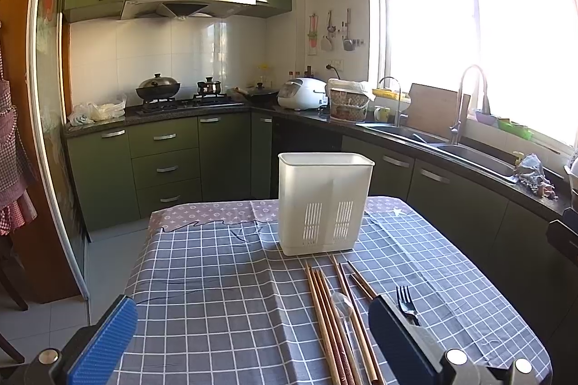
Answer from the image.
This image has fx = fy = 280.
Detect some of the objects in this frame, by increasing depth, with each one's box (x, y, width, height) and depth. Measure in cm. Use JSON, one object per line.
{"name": "wooden chopstick", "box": [331, 256, 47, 126], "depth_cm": 27.9}
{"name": "black fork", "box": [397, 286, 23, 40], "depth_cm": 34.7}
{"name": "dish rack", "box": [278, 153, 96, 103], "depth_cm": 40.6}
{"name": "wooden cutting board", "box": [404, 83, 66, 55], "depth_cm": 120.5}
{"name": "white rice cooker", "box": [278, 78, 50, 32], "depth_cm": 157.2}

